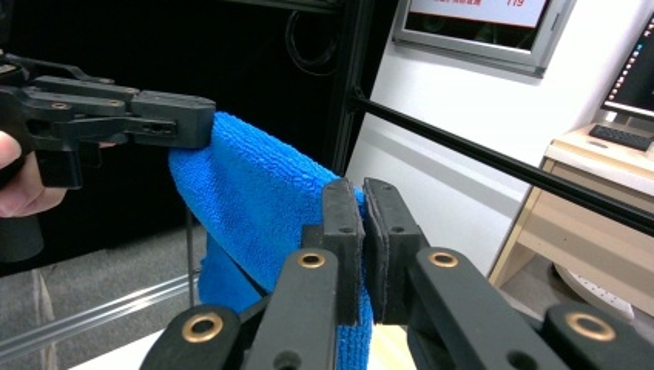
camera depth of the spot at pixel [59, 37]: 898 millimeters
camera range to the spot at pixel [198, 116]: 179 millimeters
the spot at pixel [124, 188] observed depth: 1207 millimeters
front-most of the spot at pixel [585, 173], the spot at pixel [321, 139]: the spot at pixel [585, 173]
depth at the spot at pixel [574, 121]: 1187 millimeters
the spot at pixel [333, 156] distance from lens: 1427 millimeters
